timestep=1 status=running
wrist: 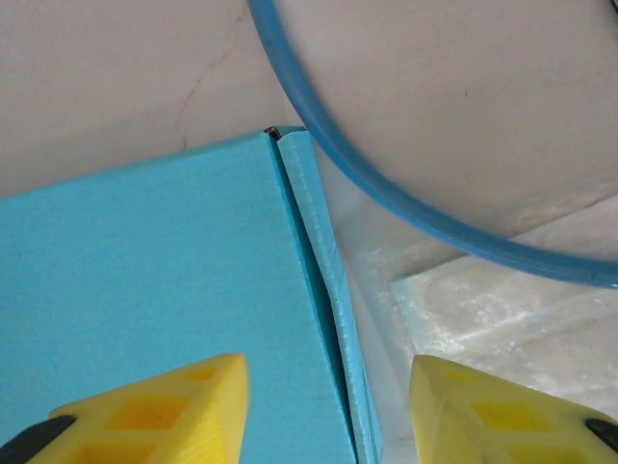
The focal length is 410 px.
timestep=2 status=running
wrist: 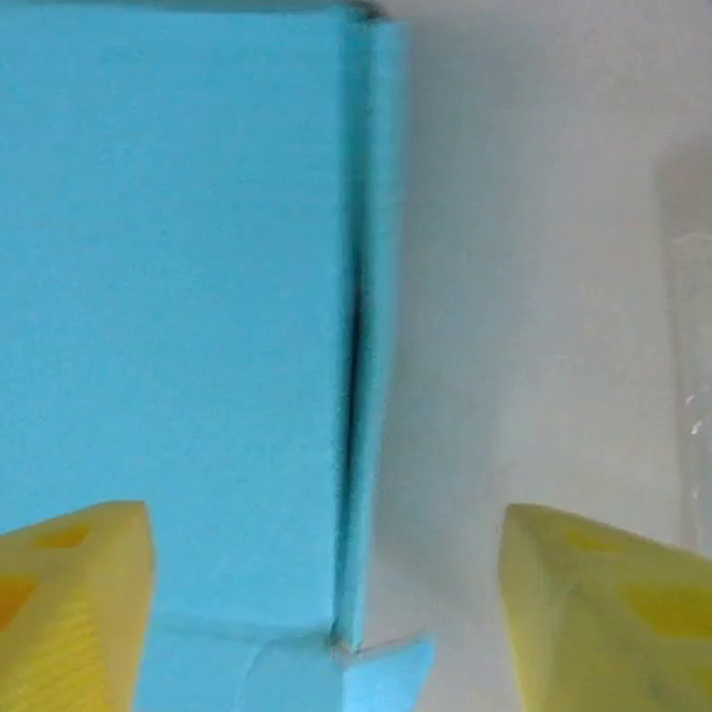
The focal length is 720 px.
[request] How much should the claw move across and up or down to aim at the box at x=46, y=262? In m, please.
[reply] Left: 0.054 m and up: 0.013 m.
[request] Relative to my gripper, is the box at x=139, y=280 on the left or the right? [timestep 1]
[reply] Left.
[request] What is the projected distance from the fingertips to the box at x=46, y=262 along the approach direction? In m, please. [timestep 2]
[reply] About 0.056 m.
